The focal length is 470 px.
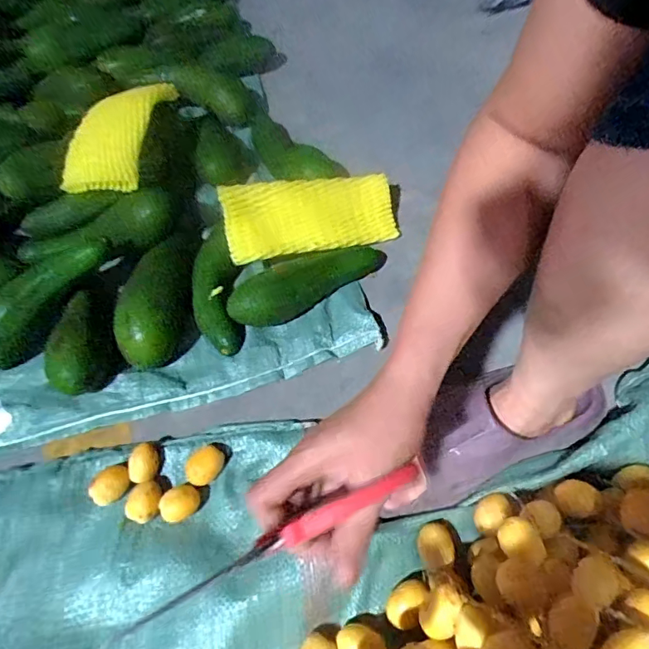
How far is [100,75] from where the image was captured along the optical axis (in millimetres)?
756

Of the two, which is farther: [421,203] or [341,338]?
[421,203]

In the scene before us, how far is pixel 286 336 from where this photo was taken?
0.563 metres

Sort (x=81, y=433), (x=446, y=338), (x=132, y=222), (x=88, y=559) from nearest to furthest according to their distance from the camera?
(x=446, y=338), (x=88, y=559), (x=81, y=433), (x=132, y=222)

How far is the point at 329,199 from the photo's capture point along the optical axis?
0.607m

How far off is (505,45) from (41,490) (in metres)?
1.090

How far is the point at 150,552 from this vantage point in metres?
0.437

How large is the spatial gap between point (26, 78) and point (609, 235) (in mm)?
869

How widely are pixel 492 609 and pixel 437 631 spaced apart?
4.9cm

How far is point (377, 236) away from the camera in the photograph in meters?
0.628

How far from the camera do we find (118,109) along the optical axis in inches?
23.92

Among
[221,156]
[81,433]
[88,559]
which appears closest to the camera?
[88,559]

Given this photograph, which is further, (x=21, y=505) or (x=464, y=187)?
(x=21, y=505)

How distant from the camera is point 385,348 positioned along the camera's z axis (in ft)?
1.792

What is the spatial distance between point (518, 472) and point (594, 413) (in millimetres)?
96

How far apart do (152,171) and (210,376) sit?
272 mm

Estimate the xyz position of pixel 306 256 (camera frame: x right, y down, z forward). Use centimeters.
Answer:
(-2.3, -8.7, 59.9)

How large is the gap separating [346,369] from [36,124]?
641mm

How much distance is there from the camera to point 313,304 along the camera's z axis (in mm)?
579

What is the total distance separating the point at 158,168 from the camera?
60.3cm

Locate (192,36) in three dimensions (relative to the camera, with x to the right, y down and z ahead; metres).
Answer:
(-0.229, -0.498, 0.817)

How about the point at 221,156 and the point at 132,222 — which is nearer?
the point at 132,222

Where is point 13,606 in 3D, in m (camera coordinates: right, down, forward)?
(-0.269, 0.244, 0.410)
